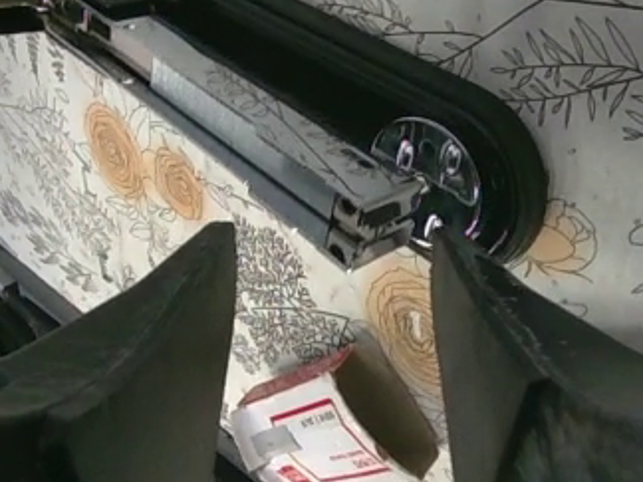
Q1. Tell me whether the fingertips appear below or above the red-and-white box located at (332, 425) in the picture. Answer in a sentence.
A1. The fingertips appear above the red-and-white box located at (332, 425) in the picture.

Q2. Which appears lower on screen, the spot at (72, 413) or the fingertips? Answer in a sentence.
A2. In the picture, the spot at (72, 413) appears lower than the fingertips.

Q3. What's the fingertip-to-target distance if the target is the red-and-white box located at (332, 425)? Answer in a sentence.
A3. Measured at the fingertips, my distance to the red-and-white box located at (332, 425) is 3.4 in.

